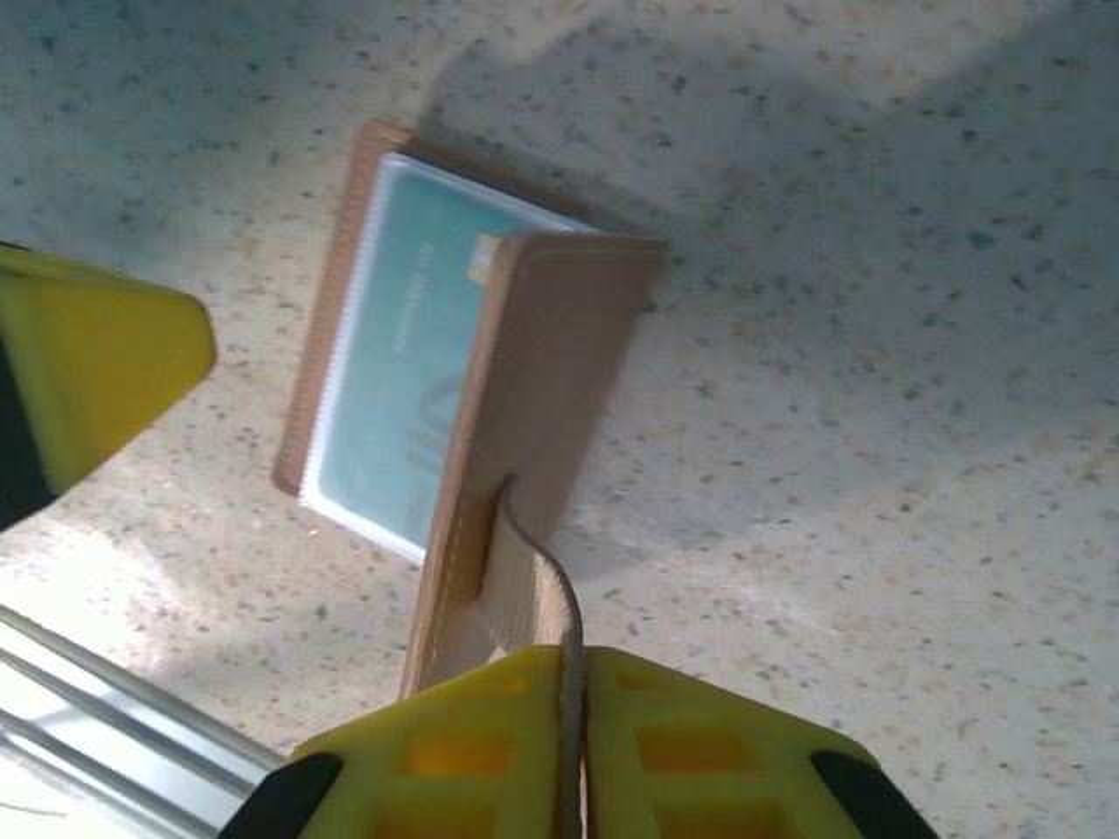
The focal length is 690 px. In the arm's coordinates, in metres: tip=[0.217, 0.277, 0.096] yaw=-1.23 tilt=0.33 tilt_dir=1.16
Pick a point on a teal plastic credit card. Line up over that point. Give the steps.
Teal plastic credit card: pixel (432, 231)
Spot straight below the gripper: (652, 485)
Offset right in the image ≈ -0.050 m
Offset up in the image ≈ 0.062 m
Image right, in the arm's axes = (cos(yaw), sin(yaw)) = (cos(-1.23), sin(-1.23)) = (0.334, -0.942)
Image up, in the arm's axes = (-sin(yaw), cos(yaw)) = (0.942, 0.334)
Move = offset right * image right + offset up * image up = -0.050 * (0.334, -0.942) + 0.062 * (0.942, 0.334) = (0.042, 0.068) m
Goal = tip + move = (0.217, 0.277) + (0.042, 0.068) = (0.259, 0.345) m
Distance to move = sqrt(0.042^2 + 0.068^2) = 0.080 m
Lined up before the move (within 0.02 m)? 0.080 >= 0.02, so no
